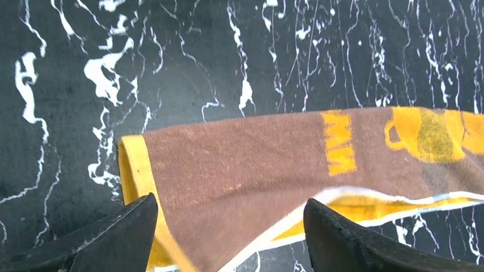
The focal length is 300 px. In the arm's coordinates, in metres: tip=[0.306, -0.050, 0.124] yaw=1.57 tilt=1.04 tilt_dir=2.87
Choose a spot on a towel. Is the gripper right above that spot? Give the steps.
Towel: pixel (390, 162)
Where the gripper would land: (179, 201)
Error right in the image: about 0.246 m
Error up in the image: about 0.043 m
Image right, in the arm's axes = (cos(yaw), sin(yaw)) = (cos(1.57), sin(1.57)) = (0.001, 1.000)
Image up, in the arm's axes = (-sin(yaw), cos(yaw)) = (-1.000, 0.001)
Move = error right * image right + error up * image up = 0.246 * (0.001, 1.000) + 0.043 * (-1.000, 0.001) = (-0.043, 0.246) m
New position = tip + move = (0.306, -0.050) + (-0.043, 0.246) = (0.263, 0.196) m
Length of the move = sqrt((-0.043)^2 + 0.246^2) = 0.250 m
Lined up (within 0.02 m)? 0.250 >= 0.02, so no
